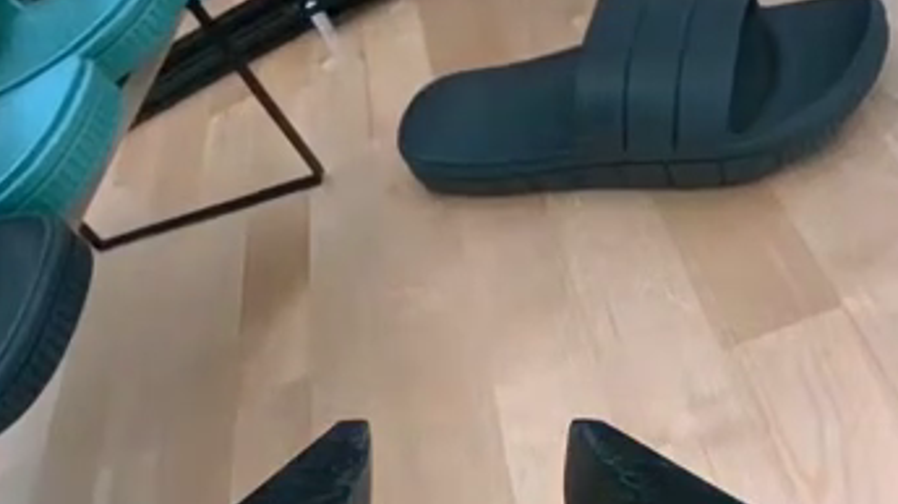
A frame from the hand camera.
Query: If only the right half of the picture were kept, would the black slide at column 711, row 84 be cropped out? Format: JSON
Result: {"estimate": "no"}
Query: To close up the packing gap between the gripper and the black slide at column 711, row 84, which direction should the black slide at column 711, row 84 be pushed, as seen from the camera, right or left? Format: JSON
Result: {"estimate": "left"}
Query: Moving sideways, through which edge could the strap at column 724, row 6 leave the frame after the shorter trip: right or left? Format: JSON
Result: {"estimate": "right"}
